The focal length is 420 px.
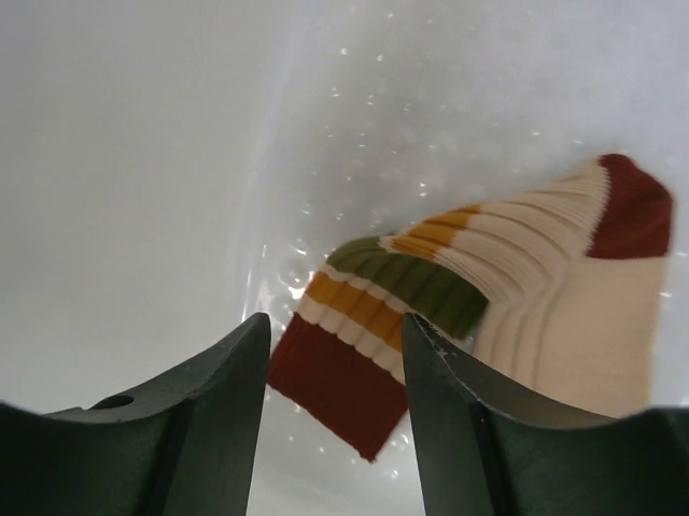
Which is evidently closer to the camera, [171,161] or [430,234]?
[430,234]

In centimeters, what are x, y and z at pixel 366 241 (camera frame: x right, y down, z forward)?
(1.0, -0.9, 19.6)

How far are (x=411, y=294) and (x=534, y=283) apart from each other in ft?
0.170

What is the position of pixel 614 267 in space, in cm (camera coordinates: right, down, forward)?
(11.4, 0.2, 17.7)

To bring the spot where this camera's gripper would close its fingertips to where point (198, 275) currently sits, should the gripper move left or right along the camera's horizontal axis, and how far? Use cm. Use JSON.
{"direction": "left", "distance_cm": 7.2}

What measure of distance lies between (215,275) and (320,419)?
3.53 inches

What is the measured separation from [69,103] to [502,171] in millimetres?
222

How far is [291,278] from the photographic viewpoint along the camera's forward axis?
207 millimetres

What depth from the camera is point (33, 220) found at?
236 millimetres

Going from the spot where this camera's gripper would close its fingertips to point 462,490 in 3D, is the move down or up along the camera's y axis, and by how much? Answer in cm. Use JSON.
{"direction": "down", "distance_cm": 2.0}

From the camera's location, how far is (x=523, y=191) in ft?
0.589

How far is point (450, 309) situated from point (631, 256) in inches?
3.02

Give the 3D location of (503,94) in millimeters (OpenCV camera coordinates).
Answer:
(67, -71, 176)

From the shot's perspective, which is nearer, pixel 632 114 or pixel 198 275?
pixel 632 114

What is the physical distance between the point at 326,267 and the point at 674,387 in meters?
0.161

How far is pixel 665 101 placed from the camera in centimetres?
16.5

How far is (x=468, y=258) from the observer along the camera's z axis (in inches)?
6.62

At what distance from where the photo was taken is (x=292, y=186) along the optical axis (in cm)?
20.0

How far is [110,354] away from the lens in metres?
0.237

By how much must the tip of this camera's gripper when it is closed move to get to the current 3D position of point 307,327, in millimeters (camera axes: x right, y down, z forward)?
(-14, 12, 57)

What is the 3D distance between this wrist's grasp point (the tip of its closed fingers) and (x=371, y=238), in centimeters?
5.8

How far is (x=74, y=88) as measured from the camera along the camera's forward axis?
219 mm

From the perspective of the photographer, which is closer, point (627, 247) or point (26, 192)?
point (627, 247)

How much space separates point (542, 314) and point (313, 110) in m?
0.136

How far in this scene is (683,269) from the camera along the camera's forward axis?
17.2 cm
